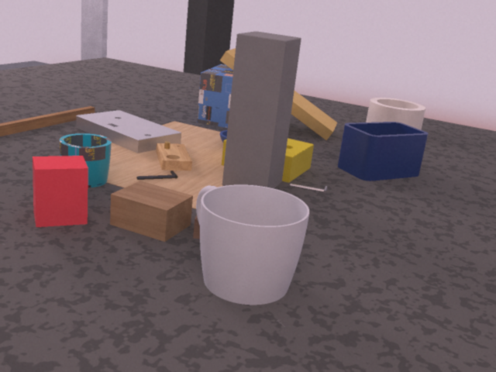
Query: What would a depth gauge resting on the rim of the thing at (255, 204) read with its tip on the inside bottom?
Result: 6.6cm
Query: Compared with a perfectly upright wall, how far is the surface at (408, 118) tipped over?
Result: 0 deg
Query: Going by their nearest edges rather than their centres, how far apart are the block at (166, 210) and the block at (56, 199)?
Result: 2.1cm
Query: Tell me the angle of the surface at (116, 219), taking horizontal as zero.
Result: 90 deg
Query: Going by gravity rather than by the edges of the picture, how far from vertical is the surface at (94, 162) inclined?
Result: 3 deg
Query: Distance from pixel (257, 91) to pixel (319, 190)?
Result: 15.0cm
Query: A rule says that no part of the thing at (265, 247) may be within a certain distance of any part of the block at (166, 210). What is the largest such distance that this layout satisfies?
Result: 2.2cm
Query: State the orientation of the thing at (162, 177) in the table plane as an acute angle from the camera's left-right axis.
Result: 24 deg
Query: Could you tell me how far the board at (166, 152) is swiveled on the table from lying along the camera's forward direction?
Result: 16 deg
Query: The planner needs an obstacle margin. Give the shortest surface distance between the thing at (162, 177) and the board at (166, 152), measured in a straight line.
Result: 1.1cm
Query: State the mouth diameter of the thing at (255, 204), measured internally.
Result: 8.3cm
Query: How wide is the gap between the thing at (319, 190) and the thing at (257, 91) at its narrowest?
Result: 1.2cm
